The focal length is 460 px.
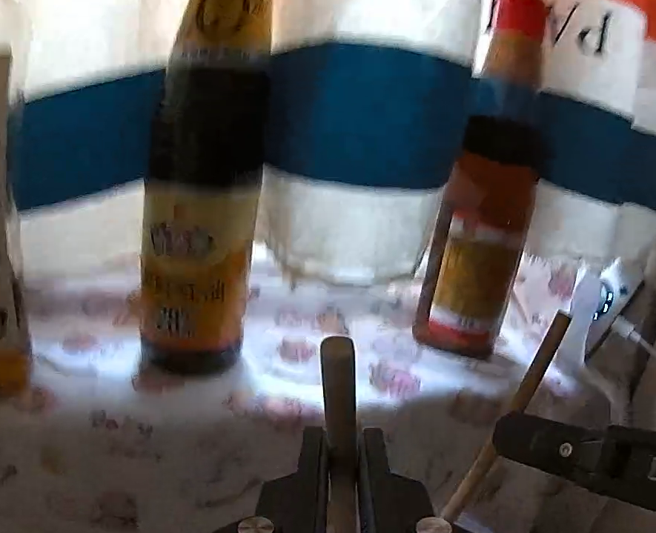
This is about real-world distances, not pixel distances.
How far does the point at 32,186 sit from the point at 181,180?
0.290 ft

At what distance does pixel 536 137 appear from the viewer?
27.3cm

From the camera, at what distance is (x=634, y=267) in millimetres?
319

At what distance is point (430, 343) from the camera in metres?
0.30

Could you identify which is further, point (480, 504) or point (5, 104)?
point (480, 504)

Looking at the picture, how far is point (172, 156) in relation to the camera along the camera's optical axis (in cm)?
19.8

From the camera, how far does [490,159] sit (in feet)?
0.90

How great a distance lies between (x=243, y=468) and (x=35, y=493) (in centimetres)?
11.5

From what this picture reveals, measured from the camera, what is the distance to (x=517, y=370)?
29.2 cm

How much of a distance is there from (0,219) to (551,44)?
1.078 ft

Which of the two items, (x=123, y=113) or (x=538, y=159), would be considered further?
(x=538, y=159)

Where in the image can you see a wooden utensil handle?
(339, 375)

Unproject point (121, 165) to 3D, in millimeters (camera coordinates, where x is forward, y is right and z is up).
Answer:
(219, -108, 55)

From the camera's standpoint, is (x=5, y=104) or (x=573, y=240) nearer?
(x=5, y=104)

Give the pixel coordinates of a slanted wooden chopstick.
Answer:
(531, 375)

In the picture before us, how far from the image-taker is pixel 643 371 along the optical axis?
310 mm

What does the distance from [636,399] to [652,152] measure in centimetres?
20.7

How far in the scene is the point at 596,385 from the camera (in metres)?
0.29

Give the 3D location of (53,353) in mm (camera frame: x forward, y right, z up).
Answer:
(223, -157, -45)
